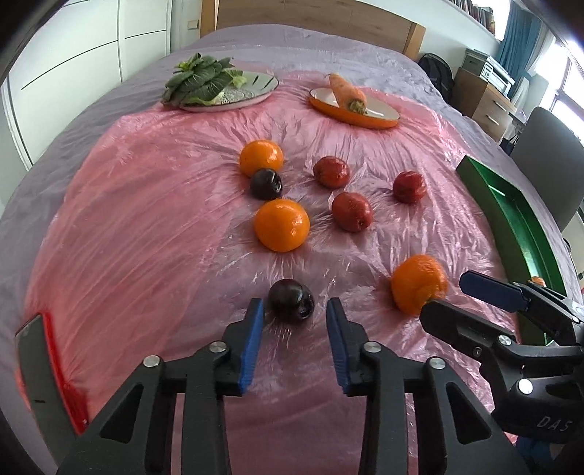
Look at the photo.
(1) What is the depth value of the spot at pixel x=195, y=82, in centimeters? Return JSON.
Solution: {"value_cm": 23.7}
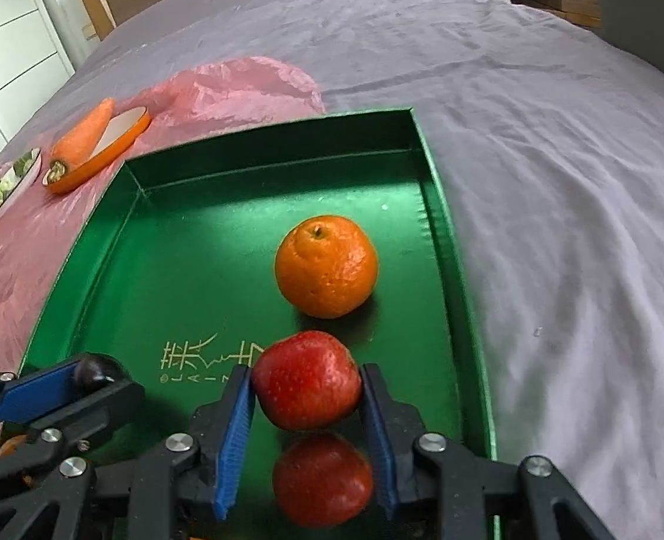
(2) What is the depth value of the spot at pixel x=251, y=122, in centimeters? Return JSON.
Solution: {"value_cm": 29.1}
